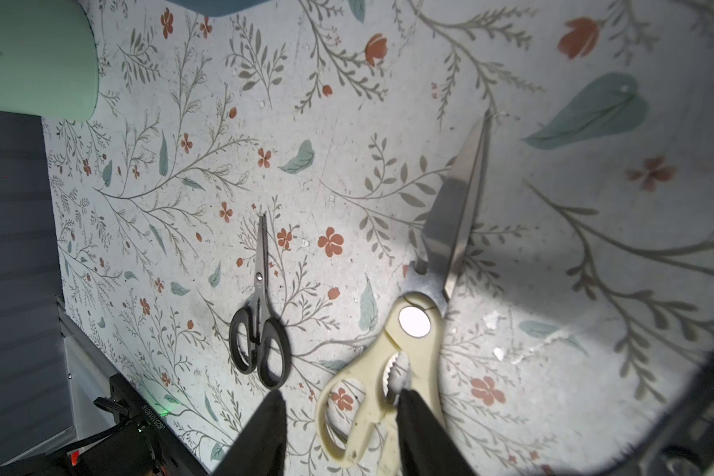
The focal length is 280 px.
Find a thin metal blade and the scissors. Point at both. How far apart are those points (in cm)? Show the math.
Thin metal blade: at (447, 226), depth ~ 12.3 cm
Scissors: at (411, 332), depth ~ 13.6 cm
Gap in the image plane ~ 4.9 cm
Depth gap = 13.6 - 12.3 = 1.3 cm
Distance = sqrt(gap in the image plane**2 + depth gap**2) = sqrt(4.9**2 + 1.3**2) = 5.1 cm
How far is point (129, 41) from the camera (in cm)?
23.3
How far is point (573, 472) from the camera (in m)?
0.121
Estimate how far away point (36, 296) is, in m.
0.450
